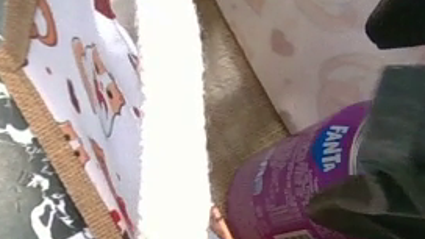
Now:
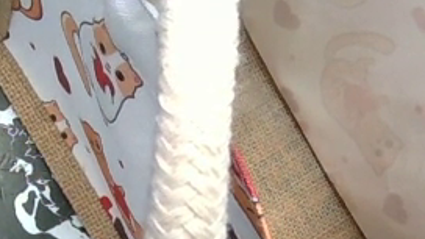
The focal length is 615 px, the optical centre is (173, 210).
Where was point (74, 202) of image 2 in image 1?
[85, 215]
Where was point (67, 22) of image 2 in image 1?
[77, 47]
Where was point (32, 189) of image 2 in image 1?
[47, 203]
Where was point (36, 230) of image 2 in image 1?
out of view
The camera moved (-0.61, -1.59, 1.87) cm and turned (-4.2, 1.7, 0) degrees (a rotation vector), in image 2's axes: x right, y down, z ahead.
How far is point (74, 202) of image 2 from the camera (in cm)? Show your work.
Same point in image 1: (85, 215)
Lens distortion: small
Corrected for the turn = (85, 215) rotated by (4.2, -1.7, 0) degrees = (66, 170)
Shift in y = 170 - 202 = -32 px
Pixels from centre = 170 - 210 = -40 px
Depth = (focal length × move down - pixels from centre × move ahead) / shift = (615 × (-1.59) - (-40) × 1.87) / (-32) = (-977.85 - (-74.8)) / (-32) = -903.05 / (-32) = 28.2 cm
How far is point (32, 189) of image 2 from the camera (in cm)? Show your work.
Same point in image 1: (47, 203)
Lens distortion: small
Corrected for the turn = (47, 203) rotated by (4.2, -1.7, 0) degrees = (27, 158)
Shift in y = 158 - 189 = -31 px
Pixels from centre = 158 - 210 = -52 px
Depth = (focal length × move down - pixels from centre × move ahead) / shift = (615 × (-1.59) - (-52) × 1.87) / (-31) = (-977.85 - (-97.24)) / (-31) = -880.61 / (-31) = 28.4 cm
